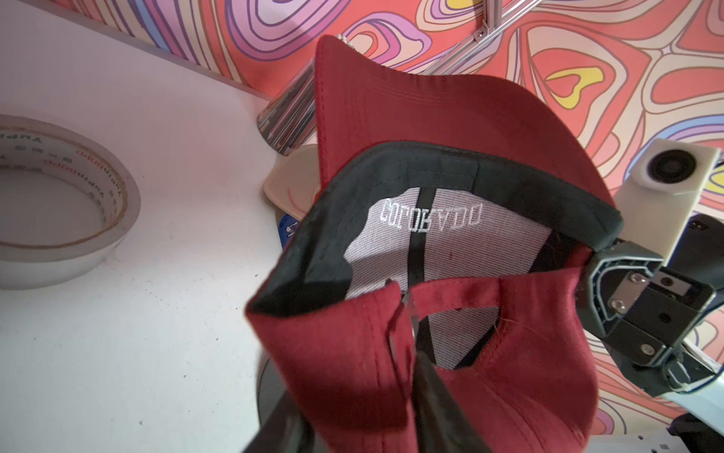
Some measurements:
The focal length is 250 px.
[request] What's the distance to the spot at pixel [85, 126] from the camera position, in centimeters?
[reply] Maybe 23.6 cm.
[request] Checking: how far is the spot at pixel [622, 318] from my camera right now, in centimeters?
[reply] It's roughly 18.4 cm from the lens.
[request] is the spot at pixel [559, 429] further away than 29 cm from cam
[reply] No
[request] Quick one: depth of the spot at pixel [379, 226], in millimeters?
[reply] It's about 140 mm away.
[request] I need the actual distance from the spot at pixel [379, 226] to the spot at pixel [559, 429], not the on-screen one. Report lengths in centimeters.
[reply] About 13.4 cm apart.
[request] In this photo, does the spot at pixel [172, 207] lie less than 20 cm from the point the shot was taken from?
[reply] No
